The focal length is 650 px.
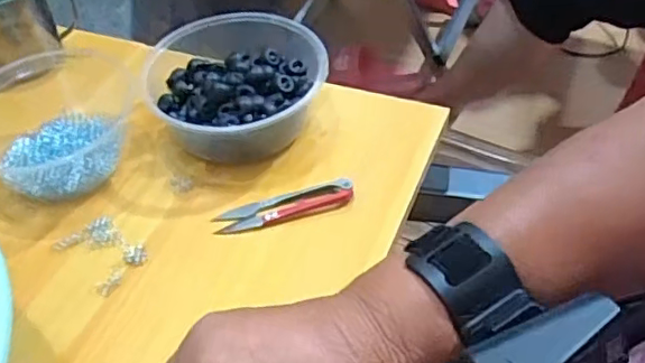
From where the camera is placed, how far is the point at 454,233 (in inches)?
11.88

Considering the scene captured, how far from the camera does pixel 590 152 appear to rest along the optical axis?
31.2cm

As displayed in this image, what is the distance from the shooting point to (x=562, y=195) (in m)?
0.30

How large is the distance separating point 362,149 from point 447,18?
1054 millimetres

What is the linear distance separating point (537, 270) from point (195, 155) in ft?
1.02

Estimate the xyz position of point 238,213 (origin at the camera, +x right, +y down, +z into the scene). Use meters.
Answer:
(-0.061, 0.023, 0.473)

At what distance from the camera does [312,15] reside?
152.0 cm

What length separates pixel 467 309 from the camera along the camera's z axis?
0.938 feet

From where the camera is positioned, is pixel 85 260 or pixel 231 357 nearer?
pixel 231 357

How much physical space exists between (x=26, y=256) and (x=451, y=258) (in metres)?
0.32

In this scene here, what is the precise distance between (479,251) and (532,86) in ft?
3.40

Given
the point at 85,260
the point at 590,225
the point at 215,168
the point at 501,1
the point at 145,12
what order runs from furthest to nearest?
the point at 145,12 → the point at 501,1 → the point at 215,168 → the point at 85,260 → the point at 590,225

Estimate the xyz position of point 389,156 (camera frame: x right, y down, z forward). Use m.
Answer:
(0.052, -0.019, 0.514)

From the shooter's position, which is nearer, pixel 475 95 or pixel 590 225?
pixel 590 225

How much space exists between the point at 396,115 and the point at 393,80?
81.8cm

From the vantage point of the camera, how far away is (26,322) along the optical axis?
0.42m

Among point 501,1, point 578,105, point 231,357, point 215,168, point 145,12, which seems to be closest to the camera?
point 231,357

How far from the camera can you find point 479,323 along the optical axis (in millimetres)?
286

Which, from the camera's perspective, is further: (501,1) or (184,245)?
(501,1)

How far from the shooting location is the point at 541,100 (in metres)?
1.29

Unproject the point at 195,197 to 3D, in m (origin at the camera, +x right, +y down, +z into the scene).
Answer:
(-0.096, 0.012, 0.490)

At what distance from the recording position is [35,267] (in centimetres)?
44.9

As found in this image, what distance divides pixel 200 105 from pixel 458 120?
856 millimetres
